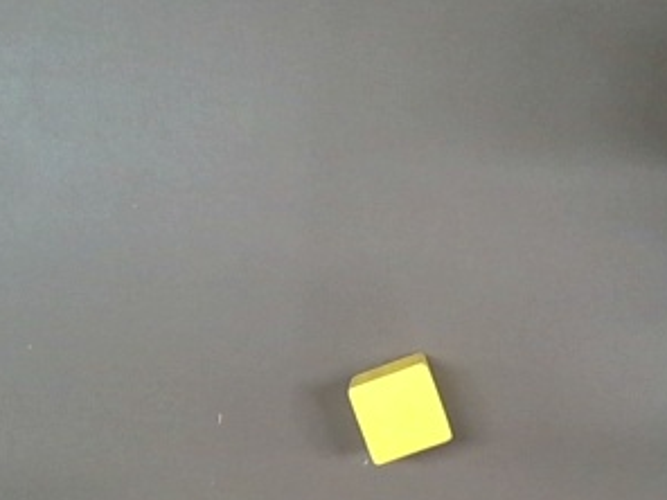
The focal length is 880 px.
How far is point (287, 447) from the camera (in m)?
0.565
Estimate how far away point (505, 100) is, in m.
0.533
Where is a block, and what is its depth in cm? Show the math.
Pixel: (397, 411)
Opposite edges: (356, 425), (443, 394)
Apparent size = √((443 - 356)² + (425 - 394)²) = 92 px
Real size ≈ 5.4 cm
Depth = focal length × real size / apparent size = 880 × 5.4 / 92 = 51.7 cm
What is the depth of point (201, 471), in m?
0.568
